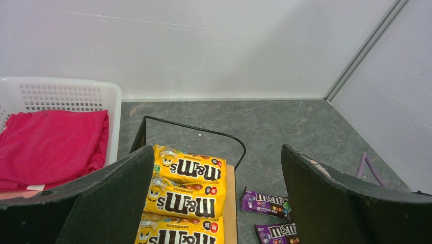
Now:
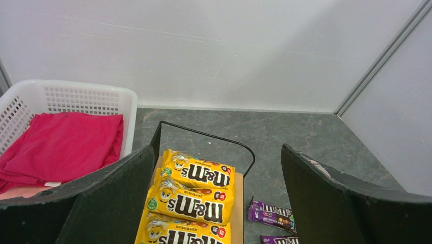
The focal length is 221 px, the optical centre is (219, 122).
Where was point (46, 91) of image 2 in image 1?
[21, 88]
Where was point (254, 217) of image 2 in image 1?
[248, 207]
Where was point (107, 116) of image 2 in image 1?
[90, 112]
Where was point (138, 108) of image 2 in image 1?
[124, 102]
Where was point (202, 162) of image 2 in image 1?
[191, 157]
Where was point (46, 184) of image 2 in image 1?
[28, 187]
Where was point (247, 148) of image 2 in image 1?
[237, 140]
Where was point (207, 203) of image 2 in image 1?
[198, 199]
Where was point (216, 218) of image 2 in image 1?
[208, 213]
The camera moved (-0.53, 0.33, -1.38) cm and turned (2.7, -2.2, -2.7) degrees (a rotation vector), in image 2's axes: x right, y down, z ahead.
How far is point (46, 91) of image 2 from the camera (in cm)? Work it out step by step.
Same point in image 1: (21, 88)
Lens distortion: small
Without the rotation = (21, 88) rotated by (-2.7, 2.2, 2.7) degrees = (39, 91)
Parallax in x = 39 - 46 = -7 px, too small to triangulate
Depth ≈ 52.8 cm
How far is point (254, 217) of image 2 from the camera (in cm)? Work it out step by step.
Same point in image 1: (248, 207)
Lens distortion: small
Without the rotation = (248, 207) rotated by (-2.7, 2.2, 2.7) degrees = (253, 221)
Parallax in y = 221 - 217 = 4 px, too small to triangulate
Depth ≈ 49.3 cm
